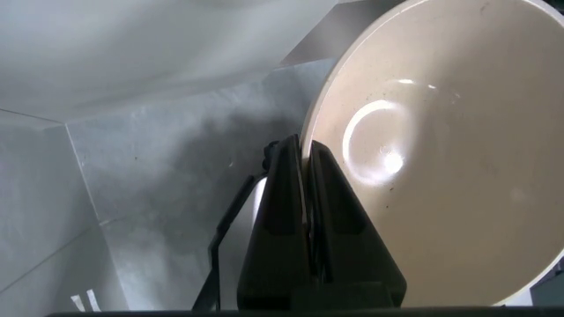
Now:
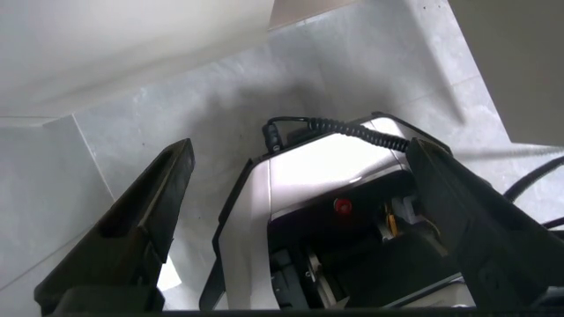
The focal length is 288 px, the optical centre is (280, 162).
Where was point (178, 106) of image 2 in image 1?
[175, 125]
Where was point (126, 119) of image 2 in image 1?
[122, 133]
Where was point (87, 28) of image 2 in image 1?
[179, 52]
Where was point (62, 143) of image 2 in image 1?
[57, 149]
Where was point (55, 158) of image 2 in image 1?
[52, 163]
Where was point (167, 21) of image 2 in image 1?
[225, 54]
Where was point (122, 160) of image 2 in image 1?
[110, 173]
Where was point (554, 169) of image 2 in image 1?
hidden
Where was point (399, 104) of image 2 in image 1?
hidden
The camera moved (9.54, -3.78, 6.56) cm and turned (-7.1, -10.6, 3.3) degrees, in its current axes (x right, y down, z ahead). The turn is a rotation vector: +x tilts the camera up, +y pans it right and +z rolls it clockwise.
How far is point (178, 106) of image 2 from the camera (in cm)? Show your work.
In image 1: (175, 125)
Lens distortion: small
Without the rotation = (175, 125) rotated by (7.1, 10.6, -3.3) degrees = (228, 95)
Disparity in x = 228 - 178 = 50 px
Pixels from centre = 228 - 280 = -52 px
Depth = (focal length * move right - pixels from centre * move ahead) / disparity = (288 * 9.54 - (-52) * 6.56) / 50 = (2747.52 - (-341.12)) / 50 = 3088.64 / 50 = 61.8 cm
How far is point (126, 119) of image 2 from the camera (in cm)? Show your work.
In image 1: (122, 133)
Lens distortion: small
Without the rotation = (122, 133) rotated by (7.1, 10.6, -3.3) degrees = (181, 107)
Disparity in x = 181 - 126 = 55 px
Pixels from centre = 181 - 280 = -99 px
Depth = (focal length * move right - pixels from centre * move ahead) / disparity = (288 * 9.54 - (-99) * 6.56) / 55 = (2747.52 - (-649.44)) / 55 = 3396.96 / 55 = 61.8 cm
